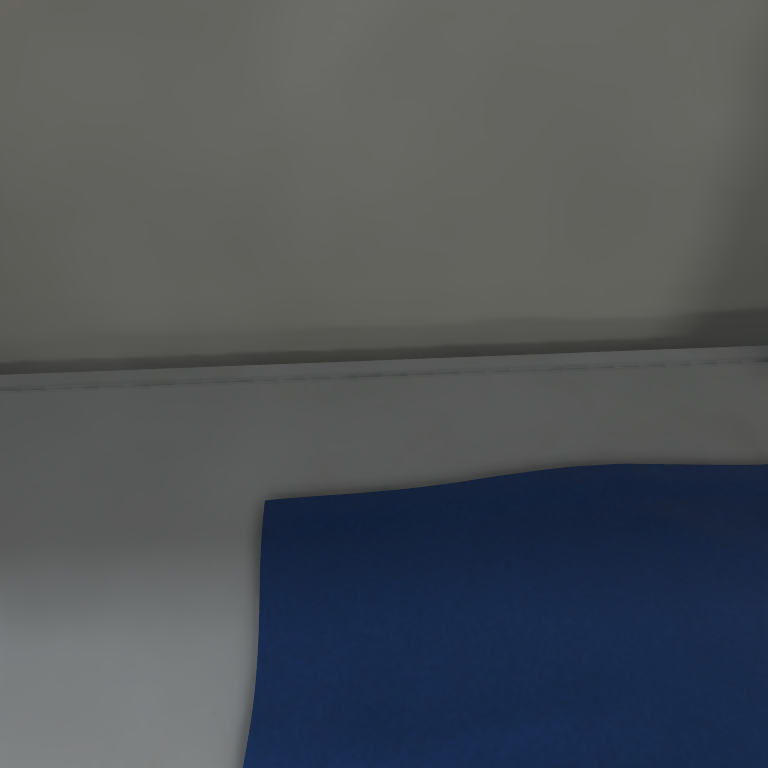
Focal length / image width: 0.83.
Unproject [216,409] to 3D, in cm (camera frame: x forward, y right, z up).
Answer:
(35.3, -9.2, -1.4)

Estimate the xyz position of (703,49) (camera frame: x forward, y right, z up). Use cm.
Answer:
(32.5, 16.1, 16.8)

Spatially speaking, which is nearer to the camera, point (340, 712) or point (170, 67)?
point (340, 712)

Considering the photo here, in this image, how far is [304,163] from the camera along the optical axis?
0.356 meters

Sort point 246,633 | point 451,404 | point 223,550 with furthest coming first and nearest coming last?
point 451,404 → point 223,550 → point 246,633

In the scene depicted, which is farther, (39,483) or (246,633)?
(39,483)

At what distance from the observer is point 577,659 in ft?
0.794

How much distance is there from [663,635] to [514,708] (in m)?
0.067

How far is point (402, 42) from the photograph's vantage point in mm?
317

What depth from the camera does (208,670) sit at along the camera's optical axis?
0.805ft

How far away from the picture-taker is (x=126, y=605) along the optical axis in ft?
0.874

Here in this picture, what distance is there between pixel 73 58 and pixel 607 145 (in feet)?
0.917

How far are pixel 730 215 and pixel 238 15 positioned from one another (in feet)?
0.976

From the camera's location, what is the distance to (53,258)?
389 millimetres

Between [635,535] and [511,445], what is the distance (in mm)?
74

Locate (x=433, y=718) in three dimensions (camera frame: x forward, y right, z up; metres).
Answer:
(0.227, 0.017, -0.117)

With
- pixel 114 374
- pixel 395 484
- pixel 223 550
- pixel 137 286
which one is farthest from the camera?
pixel 137 286

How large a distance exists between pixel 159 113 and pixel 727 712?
0.366 m

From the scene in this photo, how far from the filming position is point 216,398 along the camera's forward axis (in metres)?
0.360

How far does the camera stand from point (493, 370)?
375 mm

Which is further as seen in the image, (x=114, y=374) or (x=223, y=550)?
(x=114, y=374)

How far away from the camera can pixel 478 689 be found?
234mm

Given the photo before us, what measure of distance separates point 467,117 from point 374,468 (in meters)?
0.191
